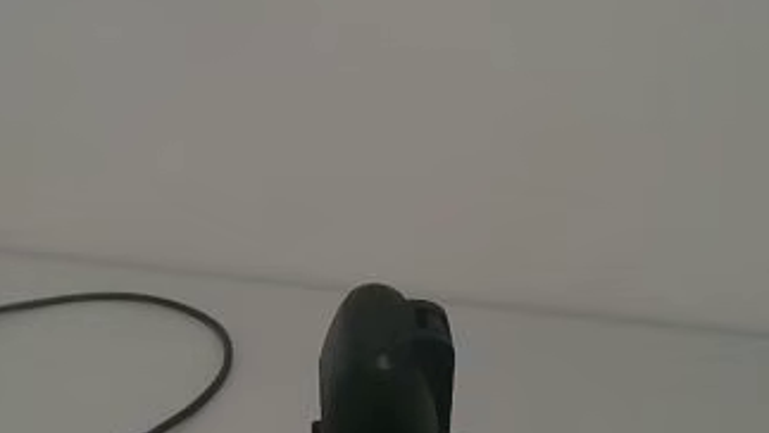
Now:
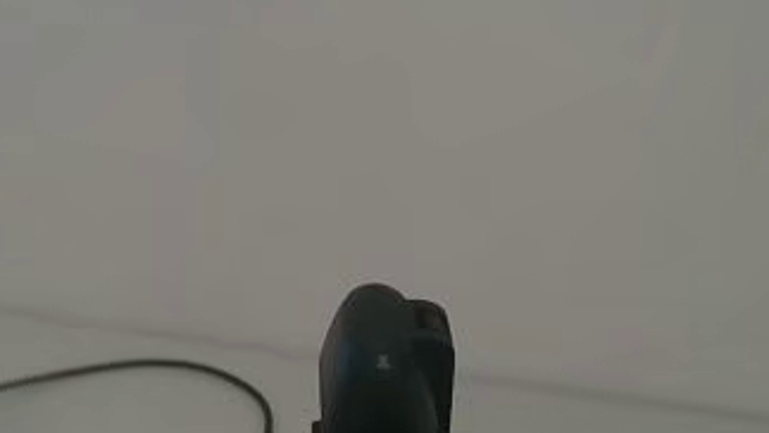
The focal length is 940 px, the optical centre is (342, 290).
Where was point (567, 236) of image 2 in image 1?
[539, 145]
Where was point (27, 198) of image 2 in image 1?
out of view
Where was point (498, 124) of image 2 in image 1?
[464, 26]
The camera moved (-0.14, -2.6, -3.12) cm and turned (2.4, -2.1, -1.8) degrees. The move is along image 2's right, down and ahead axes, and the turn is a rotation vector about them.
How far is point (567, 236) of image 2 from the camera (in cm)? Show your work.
Same point in image 1: (539, 145)
Lens distortion: small
Without the rotation = (539, 145) rotated by (-2.4, 2.1, 1.8) degrees = (578, 191)
Parallax in y = 191 - 236 = -45 px
Pixels from centre = 191 - 290 = -99 px
Depth = (focal length × move down - pixels from centre × move ahead) / parallax = (940 × (-2.6) - (-99) × (-3.12)) / (-45) = (-2444 - 308.88) / (-45) = -2752.88 / (-45) = 61.2 cm
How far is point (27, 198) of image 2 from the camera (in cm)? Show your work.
Same point in image 1: out of view, so can't triangulate
Estimated depth ≈ 67.4 cm
